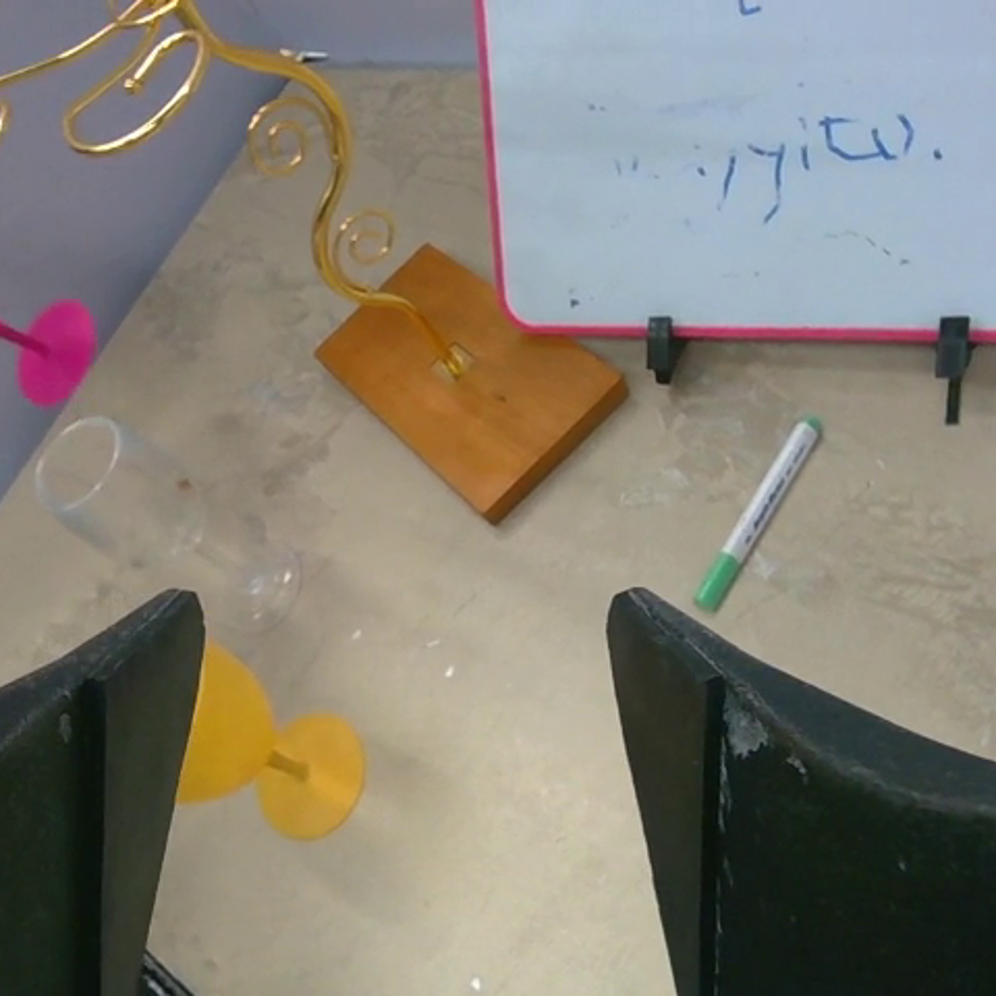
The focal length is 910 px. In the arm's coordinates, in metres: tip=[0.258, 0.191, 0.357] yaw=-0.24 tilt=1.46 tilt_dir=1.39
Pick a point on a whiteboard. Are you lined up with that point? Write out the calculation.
Whiteboard: pixel (789, 167)
Where the gripper would land if it went straight down: (738, 896)
Offset right in the image: about 0.104 m
Offset up in the image: about 0.332 m
Image right, in the arm's axes = (cos(yaw), sin(yaw)) = (cos(-0.24), sin(-0.24)) = (0.971, -0.238)
Image up, in the arm's axes = (-sin(yaw), cos(yaw)) = (0.238, 0.971)
Move = offset right * image right + offset up * image up = 0.104 * (0.971, -0.238) + 0.332 * (0.238, 0.971) = (0.180, 0.298) m
New position = tip + move = (0.258, 0.191) + (0.180, 0.298) = (0.438, 0.489) m
Distance to move = sqrt(0.180^2 + 0.298^2) = 0.348 m
Lined up (within 0.02 m)? 0.348 >= 0.02, so no
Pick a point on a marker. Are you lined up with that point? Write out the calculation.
Marker: pixel (723, 571)
Where the gripper would land if it went straight down: (738, 896)
Offset right in the image: about 0.023 m
Offset up in the image: about 0.159 m
Image right, in the arm's axes = (cos(yaw), sin(yaw)) = (cos(-0.24), sin(-0.24)) = (0.971, -0.238)
Image up, in the arm's axes = (-sin(yaw), cos(yaw)) = (0.238, 0.971)
Move = offset right * image right + offset up * image up = 0.023 * (0.971, -0.238) + 0.159 * (0.238, 0.971) = (0.060, 0.149) m
New position = tip + move = (0.258, 0.191) + (0.060, 0.149) = (0.318, 0.340) m
Distance to move = sqrt(0.060^2 + 0.149^2) = 0.161 m
Lined up (within 0.02 m)? 0.161 >= 0.02, so no
